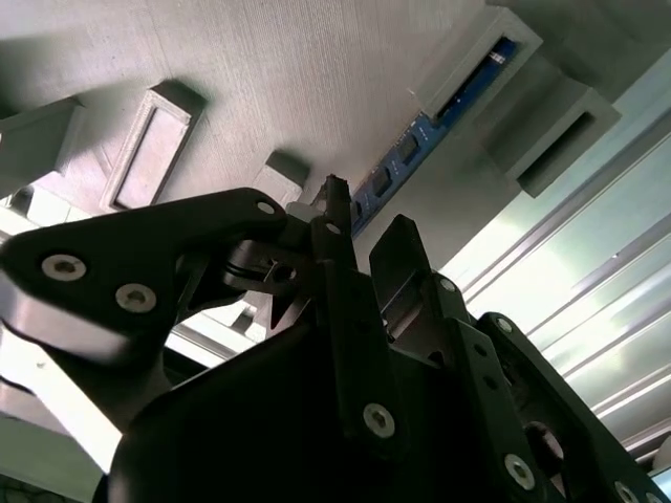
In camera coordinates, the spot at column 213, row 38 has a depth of 14.2cm.
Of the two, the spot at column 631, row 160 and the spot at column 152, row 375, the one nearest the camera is the spot at column 152, row 375.
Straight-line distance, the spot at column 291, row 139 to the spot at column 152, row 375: 11.0cm.
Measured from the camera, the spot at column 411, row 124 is 15.1cm away.
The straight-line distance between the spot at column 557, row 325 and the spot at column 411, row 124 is 13.4cm.
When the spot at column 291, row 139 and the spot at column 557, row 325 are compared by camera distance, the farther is the spot at column 557, row 325.
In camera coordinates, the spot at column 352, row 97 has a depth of 15.1cm.
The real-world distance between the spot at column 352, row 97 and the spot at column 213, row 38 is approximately 5.2cm.
